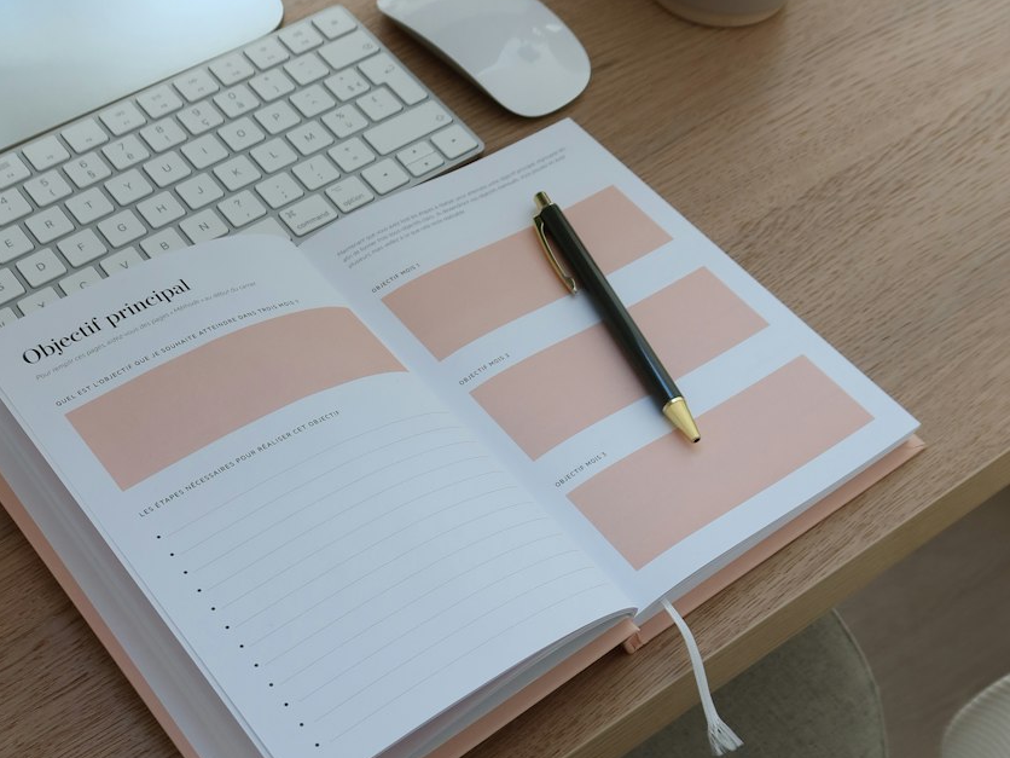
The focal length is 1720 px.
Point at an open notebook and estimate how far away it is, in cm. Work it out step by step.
Location: (402, 469)
Endpoints: (54, 563), (843, 360)
Size in the image = √((843 − 54)² + (563 − 360)²) = 815 px
Real size ≈ 30.2 cm
Depth = focal length × real size / size in the image = 1720 × 30.2 / 815 = 63.7 cm
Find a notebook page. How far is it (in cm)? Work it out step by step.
Location: (295, 501)
Endpoints: (67, 299), (495, 680)
Size in the image = √((495 − 67)² + (680 − 299)²) = 573 px
Real size ≈ 20.5 cm
Depth = focal length × real size / size in the image = 1720 × 20.5 / 573 = 61.5 cm
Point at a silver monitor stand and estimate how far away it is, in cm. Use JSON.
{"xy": [44, 22], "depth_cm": 80.7}
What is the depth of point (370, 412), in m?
0.637
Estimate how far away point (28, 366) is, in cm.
64.0
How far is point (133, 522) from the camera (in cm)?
60.8
